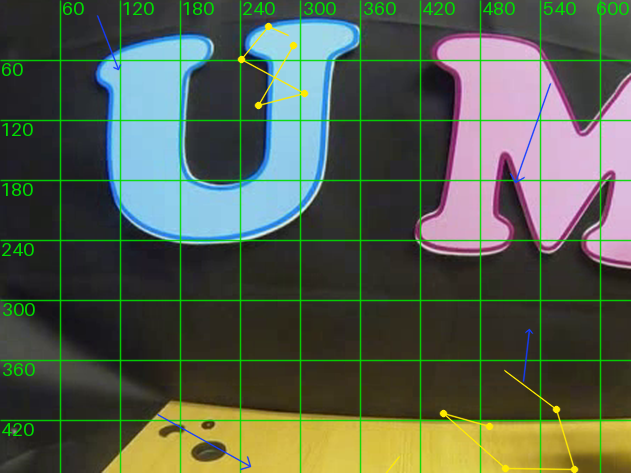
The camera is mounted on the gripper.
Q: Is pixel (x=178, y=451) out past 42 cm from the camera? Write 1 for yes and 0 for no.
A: 1
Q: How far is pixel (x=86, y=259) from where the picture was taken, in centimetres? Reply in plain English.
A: Pixel (x=86, y=259) lies at roughly 59.8 cm from the camera.
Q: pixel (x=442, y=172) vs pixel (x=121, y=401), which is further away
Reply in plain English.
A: Between pixel (x=442, y=172) and pixel (x=121, y=401), the object deeper in the scene is pixel (x=121, y=401).
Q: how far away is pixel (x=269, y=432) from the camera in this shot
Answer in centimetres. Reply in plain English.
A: The camera sees pixel (x=269, y=432) at a depth of 60.4 cm.
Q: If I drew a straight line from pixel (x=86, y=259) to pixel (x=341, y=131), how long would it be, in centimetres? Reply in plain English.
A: The actual distance between pixel (x=86, y=259) and pixel (x=341, y=131) is close to 40.1 cm.
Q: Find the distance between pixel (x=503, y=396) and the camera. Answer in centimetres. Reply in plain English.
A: The z-distance from the camera to pixel (x=503, y=396) is 55.4 cm.
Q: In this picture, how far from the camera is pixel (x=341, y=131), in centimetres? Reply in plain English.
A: In this image, the depth of pixel (x=341, y=131) is roughly 49.8 cm.
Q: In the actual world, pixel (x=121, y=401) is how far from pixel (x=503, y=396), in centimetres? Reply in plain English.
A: The 3D distance between pixel (x=121, y=401) and pixel (x=503, y=396) comes to 62.1 cm.
